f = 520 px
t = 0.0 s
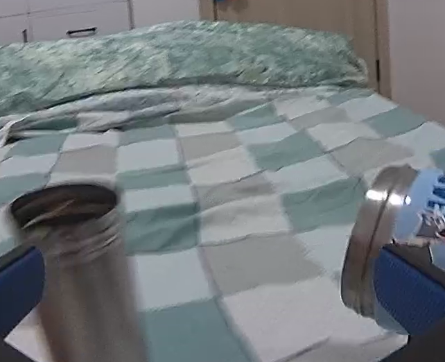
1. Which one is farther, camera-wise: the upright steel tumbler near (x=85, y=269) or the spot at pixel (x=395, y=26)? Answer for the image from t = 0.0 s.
the spot at pixel (x=395, y=26)
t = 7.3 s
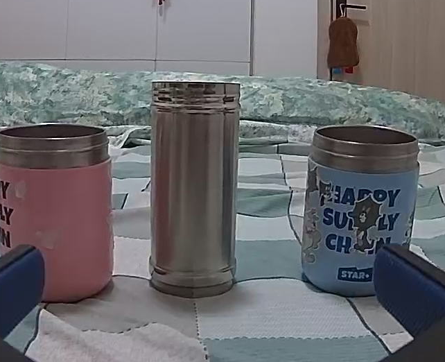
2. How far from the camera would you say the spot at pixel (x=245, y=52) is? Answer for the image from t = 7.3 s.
roughly 88.7 in
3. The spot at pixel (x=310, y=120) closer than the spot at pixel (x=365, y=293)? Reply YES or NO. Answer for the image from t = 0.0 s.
NO
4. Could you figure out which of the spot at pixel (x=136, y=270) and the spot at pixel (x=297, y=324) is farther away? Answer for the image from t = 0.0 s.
the spot at pixel (x=136, y=270)
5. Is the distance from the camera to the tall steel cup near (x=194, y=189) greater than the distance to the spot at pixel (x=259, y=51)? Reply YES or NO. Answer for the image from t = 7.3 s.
NO
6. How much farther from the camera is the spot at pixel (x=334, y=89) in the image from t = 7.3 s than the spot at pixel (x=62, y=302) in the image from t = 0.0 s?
37.8 in
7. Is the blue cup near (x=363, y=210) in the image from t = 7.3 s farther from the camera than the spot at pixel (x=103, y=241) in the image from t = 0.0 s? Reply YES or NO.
YES
